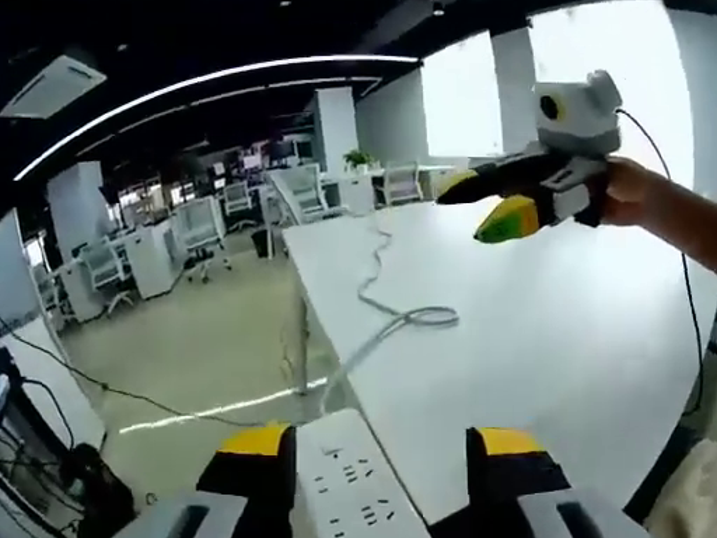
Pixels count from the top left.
Q: Taking depth into account, what's the distance between the spot at <485, 252> and the table at <566, 335> (centimetres)? Digits only.
A: 33.5
Q: Check which of the spot at <474, 350> and the floor at <188, 349> is farther from the camera.
A: floor at <188, 349>
Q: What's the camera depth reading for the white power strip at <370, 531> (centimetres)? Digits only.
A: 14.1
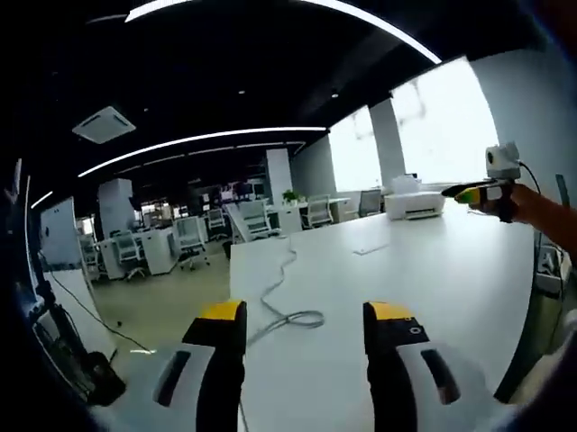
Q: Taking depth into account, what's the distance between the white printer at <414, 203> and the spot at <413, 161> (centimetres)? Digits only.
A: 212.9
Q: Check which of the spot at <370, 103> and the white printer at <414, 203> is farther from the camera.
A: spot at <370, 103>
Q: What's the camera depth reading for the spot at <314, 167> (centimetres)? Digits only.
A: 589.4
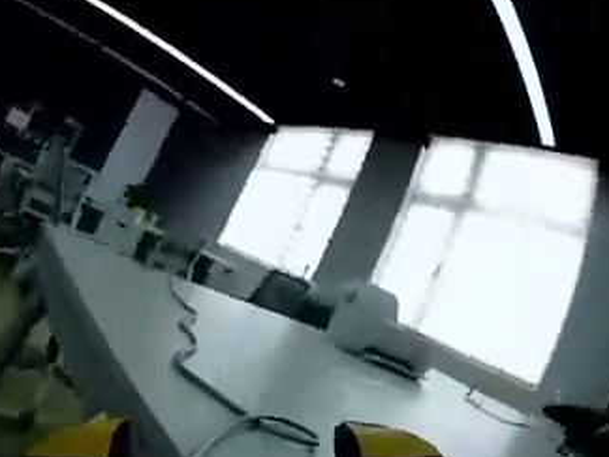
Q: Taking depth into account, what's the distance between the spot at <529, 362> and the spot at <158, 108> (centimetres)? Digits only.
A: 557.0
Q: Check which of the spot at <529, 362> and the spot at <158, 108> is farther from the camera.
A: spot at <158, 108>
Q: What's the camera depth reading for the spot at <72, 286> (centimetres)? Digits only.
A: 49.7
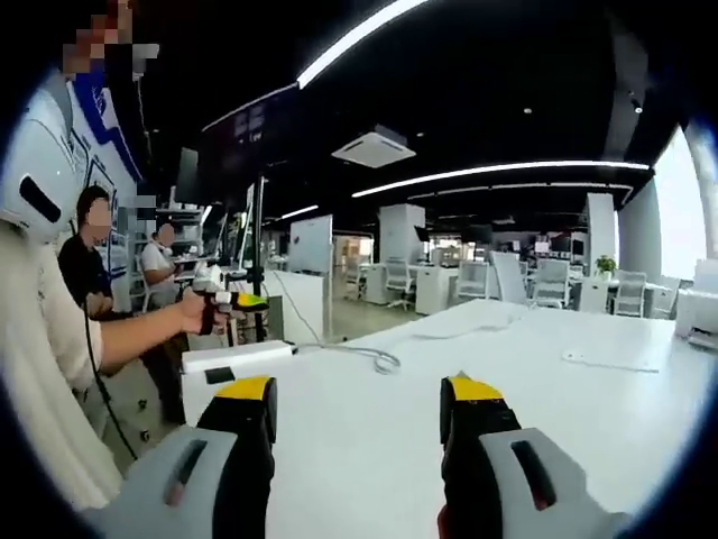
Q: Taking depth into account, what's the distance between the spot at <191, 419> and the spot at <352, 348> (centimetres)? Digits only.
A: 35.1
Q: Check which of the spot at <224, 127> and the spot at <300, 75> is farther from the camera.
A: spot at <300, 75>
Q: What's the camera depth reading for the spot at <352, 144> (centimetres)? Digits only.
A: 296.6
